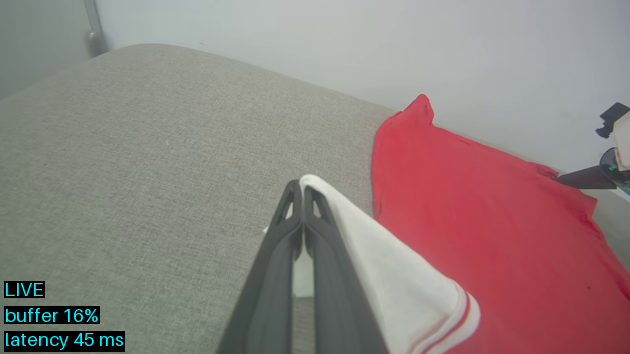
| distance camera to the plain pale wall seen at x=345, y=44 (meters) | 0.554 |
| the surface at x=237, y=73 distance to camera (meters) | 0.389 |
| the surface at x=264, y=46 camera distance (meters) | 0.583 |
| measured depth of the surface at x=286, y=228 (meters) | 0.076 |
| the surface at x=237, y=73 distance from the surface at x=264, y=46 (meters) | 0.240 |
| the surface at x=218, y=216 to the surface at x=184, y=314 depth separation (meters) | 0.047 |
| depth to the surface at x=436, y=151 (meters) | 0.342 |
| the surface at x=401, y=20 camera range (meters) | 0.507 |
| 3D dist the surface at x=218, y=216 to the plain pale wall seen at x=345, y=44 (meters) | 0.508 |
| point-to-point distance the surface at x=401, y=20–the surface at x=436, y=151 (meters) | 0.335 |
